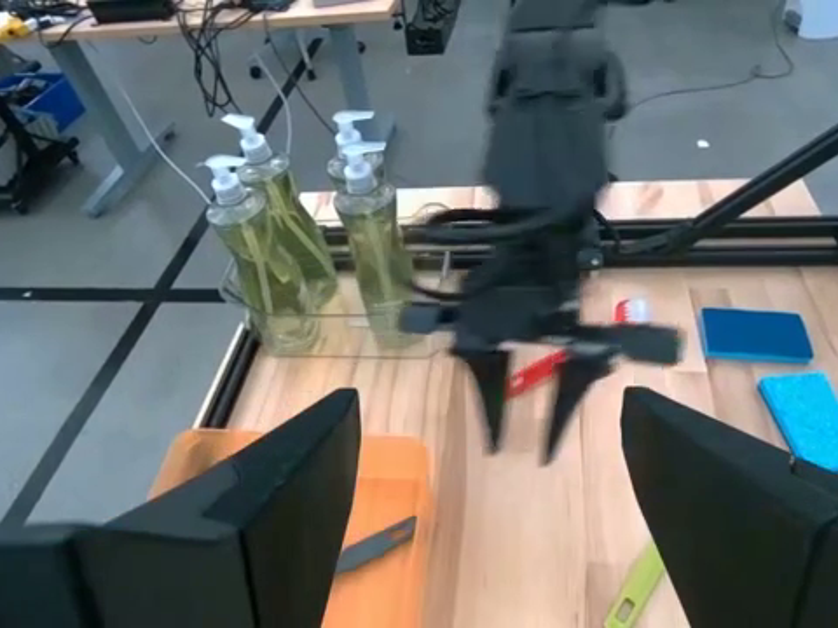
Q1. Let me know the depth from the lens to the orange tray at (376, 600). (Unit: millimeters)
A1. About 489 mm.

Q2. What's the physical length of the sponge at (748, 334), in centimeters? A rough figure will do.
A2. About 11 cm.

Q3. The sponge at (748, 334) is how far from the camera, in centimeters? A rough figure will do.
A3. About 62 cm.

